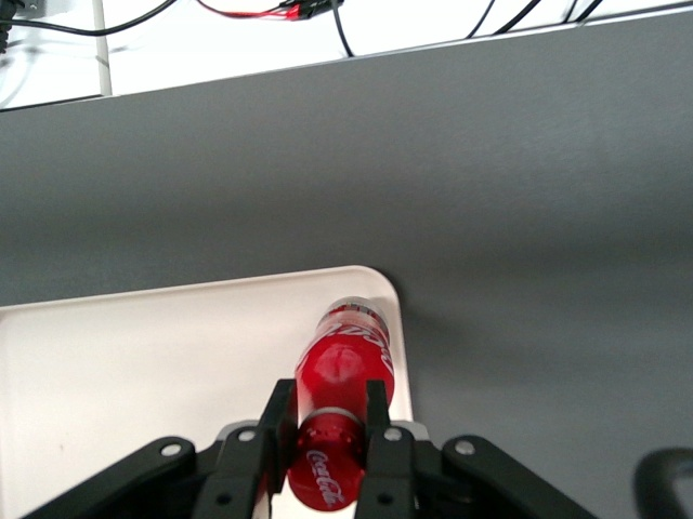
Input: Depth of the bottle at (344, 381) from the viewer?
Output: 6.5 inches
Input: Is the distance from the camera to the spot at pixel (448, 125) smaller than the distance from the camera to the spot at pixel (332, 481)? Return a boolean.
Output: false
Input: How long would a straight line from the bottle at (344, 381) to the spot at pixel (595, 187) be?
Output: 11.0 inches
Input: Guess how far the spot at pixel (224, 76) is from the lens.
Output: 14.4 inches
